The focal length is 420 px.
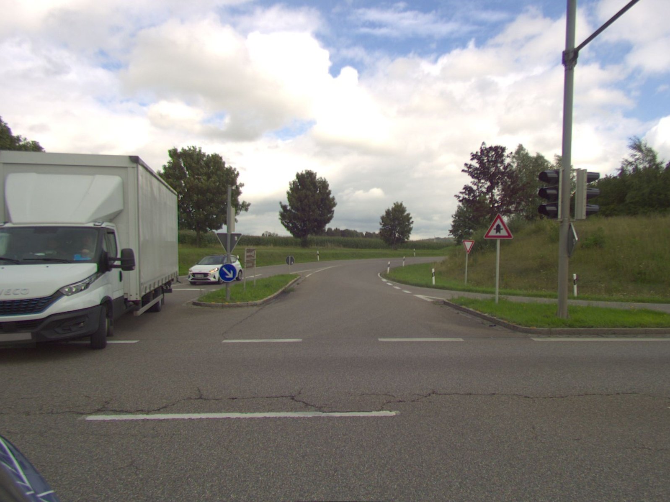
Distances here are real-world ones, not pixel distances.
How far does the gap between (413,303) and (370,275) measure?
18.8 metres

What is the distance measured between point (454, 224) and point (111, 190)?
7377 centimetres

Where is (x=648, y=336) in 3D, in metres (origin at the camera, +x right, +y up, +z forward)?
(6.23, -1.64, 8.18)

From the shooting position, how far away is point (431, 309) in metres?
12.8

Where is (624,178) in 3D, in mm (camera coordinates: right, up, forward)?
(24130, 5831, 34263)

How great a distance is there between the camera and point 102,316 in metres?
7.24

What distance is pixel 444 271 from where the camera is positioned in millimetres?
31234

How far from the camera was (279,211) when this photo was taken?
59.8m

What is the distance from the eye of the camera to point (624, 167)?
32.9 meters

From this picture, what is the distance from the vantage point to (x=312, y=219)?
5703 cm

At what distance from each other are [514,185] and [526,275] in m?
13.4

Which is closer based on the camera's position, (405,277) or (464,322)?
(464,322)

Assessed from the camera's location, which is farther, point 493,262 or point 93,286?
point 493,262

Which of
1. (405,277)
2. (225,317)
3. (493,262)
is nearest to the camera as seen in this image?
(225,317)

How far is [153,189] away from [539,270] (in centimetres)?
2173

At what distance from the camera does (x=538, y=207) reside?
136 feet

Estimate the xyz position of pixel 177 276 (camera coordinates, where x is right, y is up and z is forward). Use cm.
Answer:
(-519, -83, 1390)

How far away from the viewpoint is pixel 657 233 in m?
23.5

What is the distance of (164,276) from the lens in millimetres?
11586

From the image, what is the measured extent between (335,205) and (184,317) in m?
49.7

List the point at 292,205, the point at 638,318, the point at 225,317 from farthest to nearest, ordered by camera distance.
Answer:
the point at 292,205 → the point at 225,317 → the point at 638,318

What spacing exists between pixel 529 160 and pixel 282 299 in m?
36.7

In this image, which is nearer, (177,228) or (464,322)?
(464,322)
